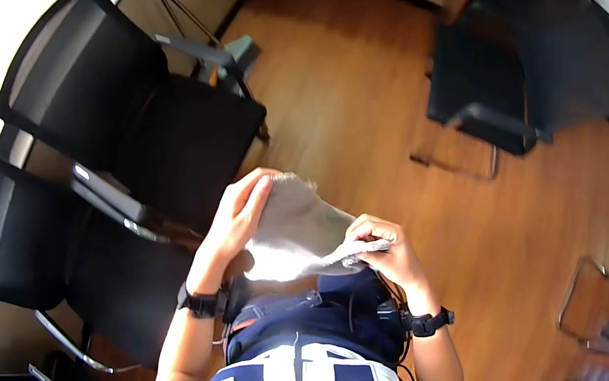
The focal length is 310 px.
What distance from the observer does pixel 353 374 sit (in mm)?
254

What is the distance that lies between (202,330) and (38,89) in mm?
898

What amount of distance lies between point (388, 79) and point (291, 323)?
4.599 ft

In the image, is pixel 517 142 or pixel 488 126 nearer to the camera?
pixel 488 126

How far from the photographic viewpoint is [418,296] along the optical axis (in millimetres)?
363

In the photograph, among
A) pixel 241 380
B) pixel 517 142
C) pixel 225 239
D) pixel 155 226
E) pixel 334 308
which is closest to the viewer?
pixel 241 380

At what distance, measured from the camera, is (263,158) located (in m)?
1.41

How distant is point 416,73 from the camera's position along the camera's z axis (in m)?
1.48

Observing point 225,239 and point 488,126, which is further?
point 488,126

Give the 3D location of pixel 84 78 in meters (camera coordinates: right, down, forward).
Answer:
(-0.728, -0.356, 0.769)

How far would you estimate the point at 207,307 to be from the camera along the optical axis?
0.35 m

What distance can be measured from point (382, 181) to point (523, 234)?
837 millimetres

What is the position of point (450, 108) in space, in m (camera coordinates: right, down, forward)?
(0.536, -0.289, 1.001)

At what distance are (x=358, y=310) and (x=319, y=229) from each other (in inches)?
6.78

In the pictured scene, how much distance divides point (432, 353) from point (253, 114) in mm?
894

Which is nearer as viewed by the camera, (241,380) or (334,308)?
(241,380)

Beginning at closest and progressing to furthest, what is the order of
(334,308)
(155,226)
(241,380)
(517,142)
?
(241,380), (334,308), (155,226), (517,142)

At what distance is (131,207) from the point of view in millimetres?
761

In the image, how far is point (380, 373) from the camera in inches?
9.92

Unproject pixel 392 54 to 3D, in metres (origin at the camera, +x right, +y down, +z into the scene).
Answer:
(0.480, -0.719, 1.486)

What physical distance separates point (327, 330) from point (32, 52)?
3.497 ft

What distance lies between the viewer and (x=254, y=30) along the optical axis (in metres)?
1.53

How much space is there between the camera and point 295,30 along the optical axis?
5.047ft
